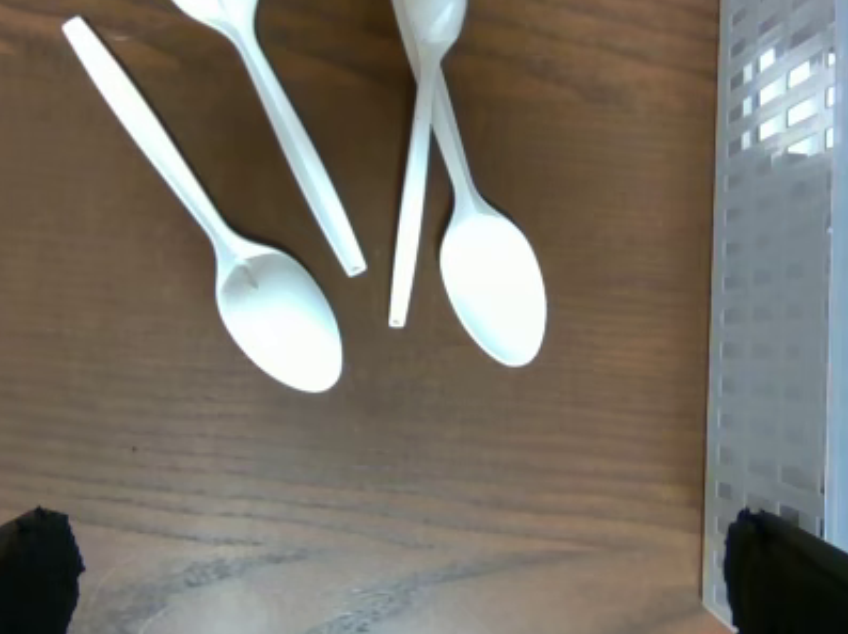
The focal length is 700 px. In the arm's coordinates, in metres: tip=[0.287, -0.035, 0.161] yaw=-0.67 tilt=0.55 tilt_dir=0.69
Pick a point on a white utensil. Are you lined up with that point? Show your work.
White utensil: pixel (272, 304)
Where the gripper would land: (332, 430)
Gap right in the picture ≈ -0.023 m
Gap up in the picture ≈ 0.047 m
Picture right, in the arm's axes = (cos(yaw), sin(yaw)) = (cos(-0.67), sin(-0.67)) = (0.784, -0.621)
Picture up, in the arm's axes = (-sin(yaw), cos(yaw)) = (0.621, 0.784)
Move = gap right × picture right + gap up × picture up = -0.023 × (0.784, -0.621) + 0.047 × (0.621, 0.784) = (0.011, 0.051) m
Goal = tip + move = (0.287, -0.035) + (0.011, 0.051) = (0.298, 0.016) m
Length of the move = √(0.011² + 0.051²) = 0.052 m
Lined up (within 0.02 m)? 0.052 ≥ 0.02, so no
